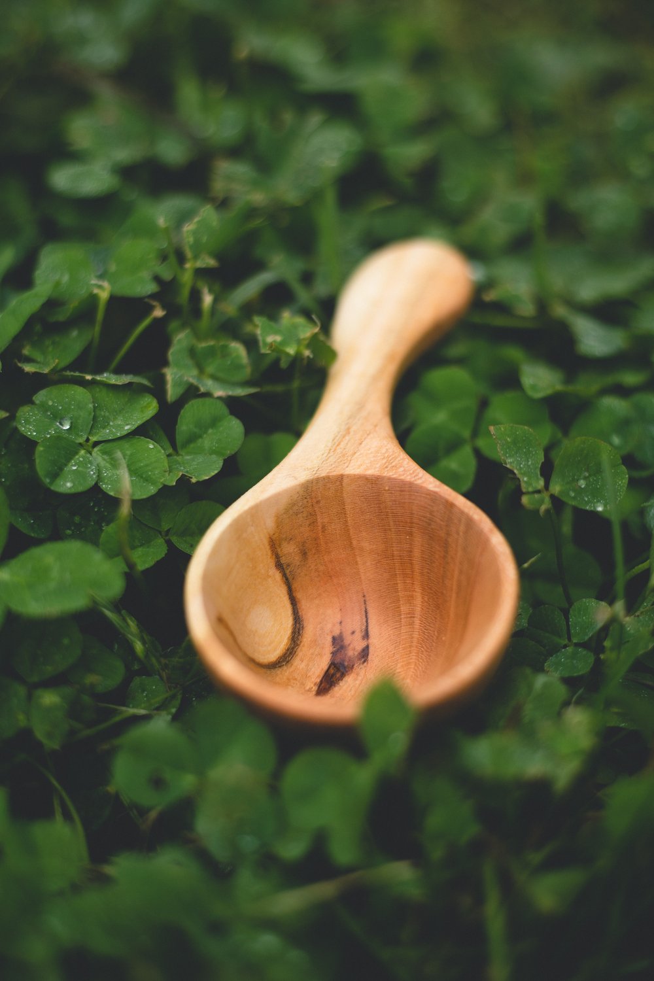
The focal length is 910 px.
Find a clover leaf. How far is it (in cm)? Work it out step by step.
Location: (206, 437)
Edges: (193, 479), (217, 399)
Size in the image = √((217 − 193)² + (479 − 399)²) = 84 px
True size ≈ 1.5 cm
Depth = focal length × true size ÷ size in the image = 910 × 1.5 ÷ 84 = 16.2 cm
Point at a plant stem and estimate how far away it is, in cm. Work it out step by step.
Location: (332, 889)
Edges: (248, 910), (414, 867)
Size in the image = √((414 − 248)² + (910 − 867)²) = 171 px
True size ≈ 2.3 cm
Depth = focal length × true size ÷ size in the image = 910 × 2.3 ÷ 171 = 12.2 cm
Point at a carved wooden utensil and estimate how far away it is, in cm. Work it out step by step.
Location: (358, 533)
Edges: (319, 722), (416, 239)
Size in the image = √((416 − 319)² + (722 − 239)²) = 493 px
True size ≈ 8.2 cm
Depth = focal length × true size ÷ size in the image = 910 × 8.2 ÷ 493 = 15.1 cm
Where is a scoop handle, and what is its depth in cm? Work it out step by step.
Location: (381, 346)
Edges: (321, 472), (432, 240)
Size in the image = √((432 − 321)² + (472 − 240)²) = 257 px
True size ≈ 5.2 cm
Depth = focal length × true size ÷ size in the image = 910 × 5.2 ÷ 257 = 18.4 cm
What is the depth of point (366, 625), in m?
0.15
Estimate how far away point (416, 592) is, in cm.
15.3
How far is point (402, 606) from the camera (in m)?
0.15
